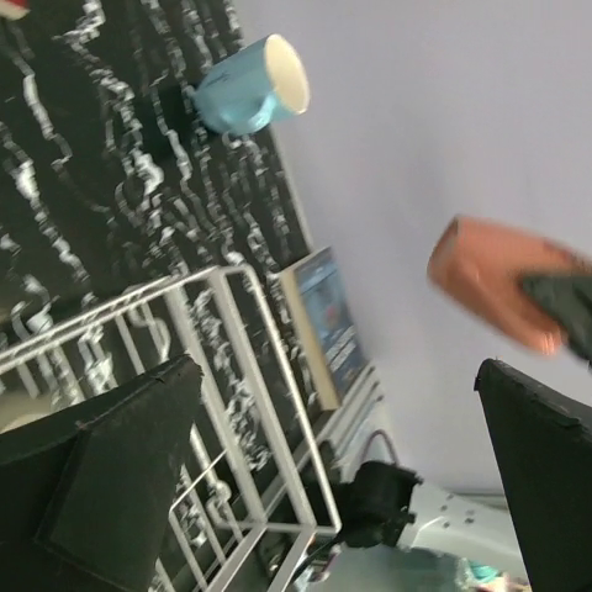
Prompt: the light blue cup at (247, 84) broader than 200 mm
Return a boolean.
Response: false

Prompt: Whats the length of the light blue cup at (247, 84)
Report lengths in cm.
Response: 12.9 cm

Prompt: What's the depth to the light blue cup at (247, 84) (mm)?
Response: 497 mm

